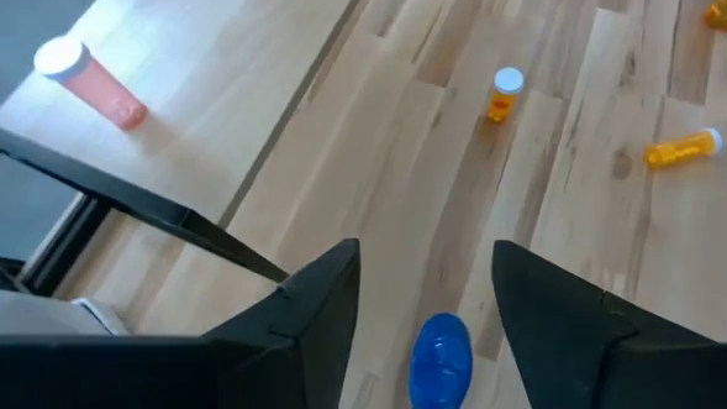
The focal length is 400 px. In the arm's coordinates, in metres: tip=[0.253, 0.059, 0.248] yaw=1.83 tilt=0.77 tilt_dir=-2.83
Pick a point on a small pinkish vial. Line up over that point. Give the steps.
Small pinkish vial: at (64, 62)
Where the gripper would land: (425, 324)
Error right in the image ≈ -0.194 m
Error up in the image ≈ 0.123 m
Image right, in the arm's axes = (cos(yaw), sin(yaw)) = (cos(1.83), sin(1.83)) = (-0.256, 0.967)
Image up, in the arm's axes = (-sin(yaw), cos(yaw)) = (-0.967, -0.256)
Move = error right * image right + error up * image up = -0.194 * (-0.256, 0.967) + 0.123 * (-0.967, -0.256) = (-0.069, -0.219) m
Target = tip + move = (0.253, 0.059) + (-0.069, -0.219) = (0.184, -0.160) m
Distance to move = sqrt((-0.069)^2 + (-0.219)^2) = 0.230 m
Lined up to begin with (within 0.02 m)? 0.230 >= 0.02, so no
